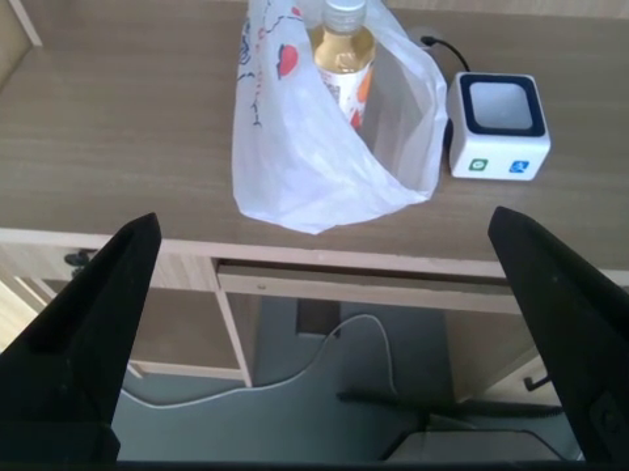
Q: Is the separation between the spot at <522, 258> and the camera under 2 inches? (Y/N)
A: N
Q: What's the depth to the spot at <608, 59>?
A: 25.8 inches
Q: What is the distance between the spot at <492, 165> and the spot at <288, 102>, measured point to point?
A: 9.9 inches
